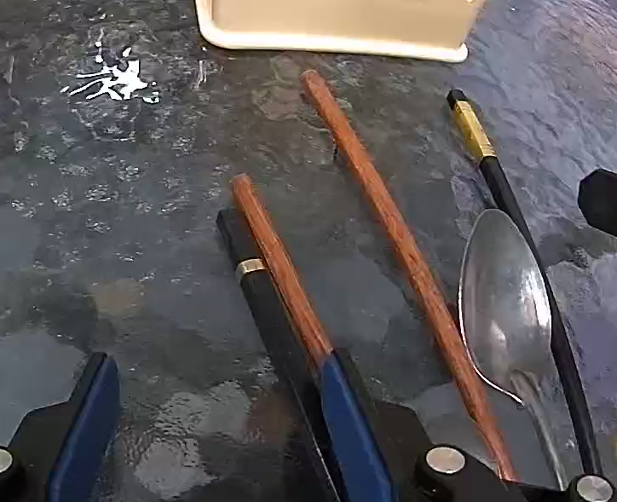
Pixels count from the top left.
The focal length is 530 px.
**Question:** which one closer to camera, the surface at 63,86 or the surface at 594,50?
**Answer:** surface at 63,86

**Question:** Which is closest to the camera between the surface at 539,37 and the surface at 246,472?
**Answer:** surface at 246,472

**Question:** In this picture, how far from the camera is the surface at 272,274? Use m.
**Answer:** 0.149

